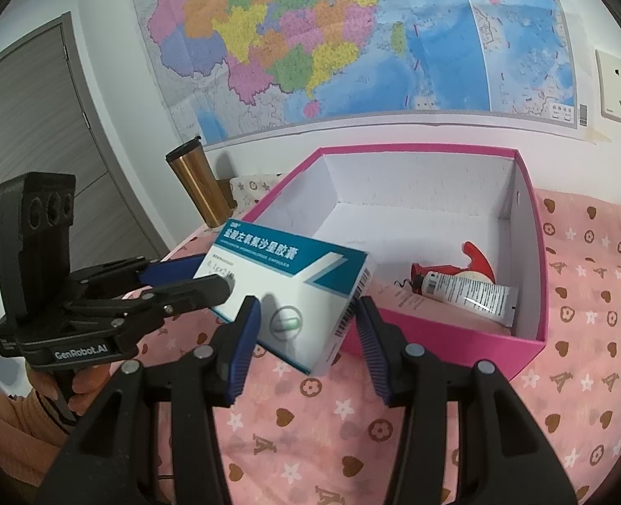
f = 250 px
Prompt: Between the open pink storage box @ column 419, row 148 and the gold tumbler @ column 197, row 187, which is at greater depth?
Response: Looks like the gold tumbler.

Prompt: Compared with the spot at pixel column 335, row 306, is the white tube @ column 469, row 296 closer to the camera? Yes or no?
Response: No

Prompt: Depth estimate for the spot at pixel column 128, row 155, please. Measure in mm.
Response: It's 1035 mm away.

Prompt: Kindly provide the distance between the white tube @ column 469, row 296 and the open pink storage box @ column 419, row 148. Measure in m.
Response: About 0.198 m apart.

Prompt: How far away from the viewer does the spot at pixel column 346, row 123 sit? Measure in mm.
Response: Approximately 356 mm.

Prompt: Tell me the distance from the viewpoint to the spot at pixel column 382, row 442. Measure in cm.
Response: Roughly 15.8 cm.

